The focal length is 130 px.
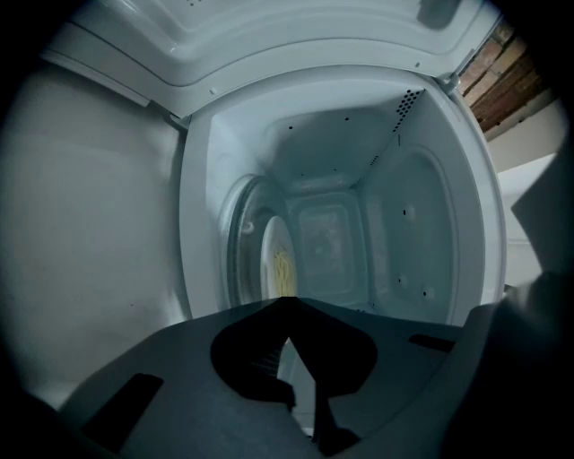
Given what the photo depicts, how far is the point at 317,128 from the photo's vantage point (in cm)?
12.0

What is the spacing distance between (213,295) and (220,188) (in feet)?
0.242

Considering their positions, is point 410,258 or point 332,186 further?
point 332,186

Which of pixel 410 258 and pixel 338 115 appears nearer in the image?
pixel 338 115

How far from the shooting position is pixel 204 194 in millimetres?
78

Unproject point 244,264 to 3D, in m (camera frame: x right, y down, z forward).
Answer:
(-0.032, 0.026, 0.098)

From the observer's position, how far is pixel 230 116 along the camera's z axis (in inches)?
3.39

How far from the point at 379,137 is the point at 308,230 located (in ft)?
0.779

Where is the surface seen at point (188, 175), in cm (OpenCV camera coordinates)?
(-7.1, -4.0, 8.2)

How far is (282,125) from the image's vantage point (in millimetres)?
110

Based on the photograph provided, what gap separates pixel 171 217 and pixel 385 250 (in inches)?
12.19

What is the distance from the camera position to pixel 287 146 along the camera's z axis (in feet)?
0.496

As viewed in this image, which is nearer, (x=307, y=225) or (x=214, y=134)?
(x=214, y=134)

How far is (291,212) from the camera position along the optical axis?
33.2 centimetres

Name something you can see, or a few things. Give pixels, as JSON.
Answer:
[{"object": "glass turntable", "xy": [239, 255]}, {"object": "white plate", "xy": [268, 261]}]

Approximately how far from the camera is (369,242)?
267mm

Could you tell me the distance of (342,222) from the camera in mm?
309

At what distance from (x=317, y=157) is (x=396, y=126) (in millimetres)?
111
